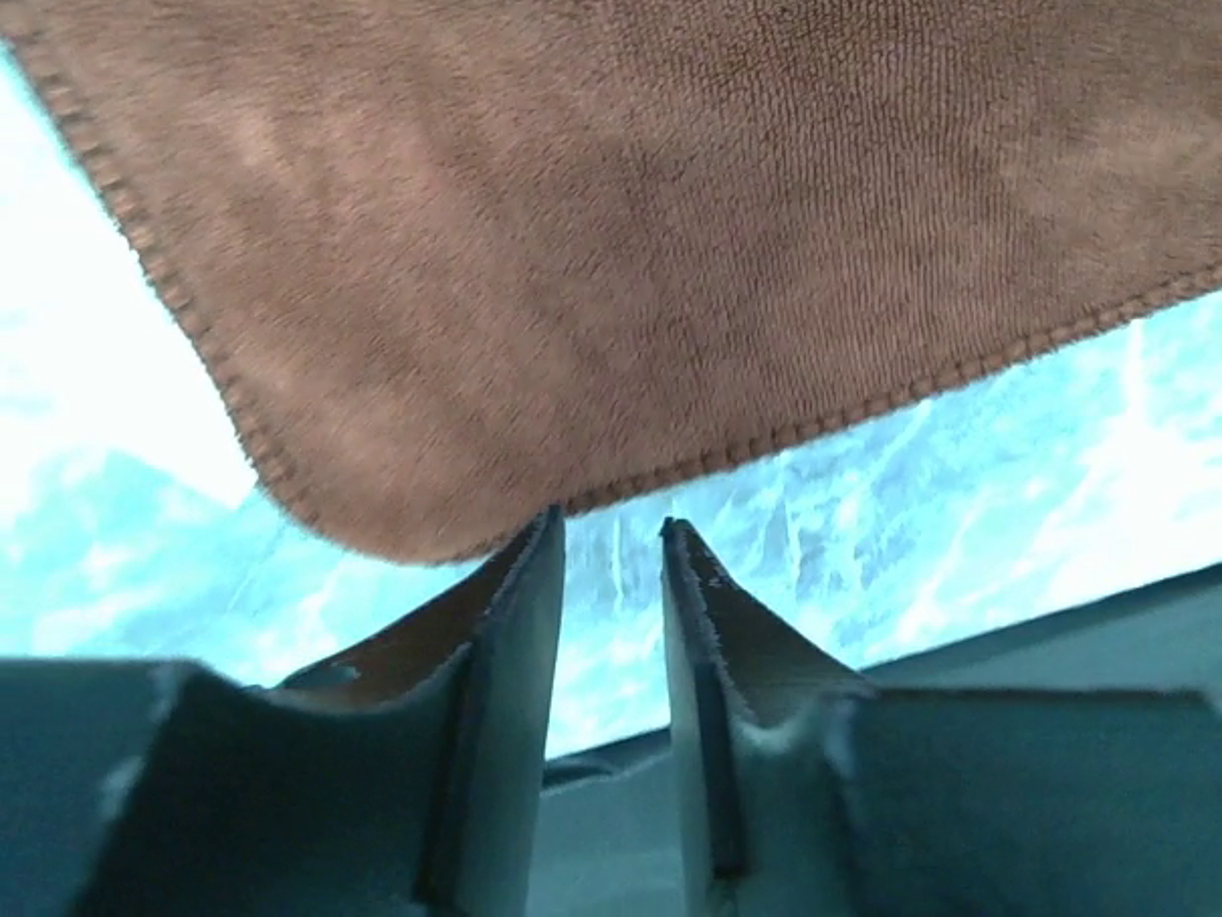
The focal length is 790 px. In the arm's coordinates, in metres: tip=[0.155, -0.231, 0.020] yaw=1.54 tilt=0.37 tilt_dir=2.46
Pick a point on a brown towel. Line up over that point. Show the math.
Brown towel: at (510, 229)
Spot straight below the gripper: (600, 490)
Offset right in the image: about -0.013 m
Offset up in the image: about 0.056 m
Image right, in the arm's axes = (cos(yaw), sin(yaw)) = (cos(1.54), sin(1.54)) = (0.031, 1.000)
Image up, in the arm's axes = (-sin(yaw), cos(yaw)) = (-1.000, 0.031)
Move = offset right * image right + offset up * image up = -0.013 * (0.031, 1.000) + 0.056 * (-1.000, 0.031) = (-0.056, -0.011) m
New position = tip + move = (0.155, -0.231) + (-0.056, -0.011) = (0.099, -0.242) m
Distance to move = sqrt((-0.056)^2 + (-0.011)^2) = 0.057 m
Lined up already (within 0.02 m)? 0.057 >= 0.02, so no
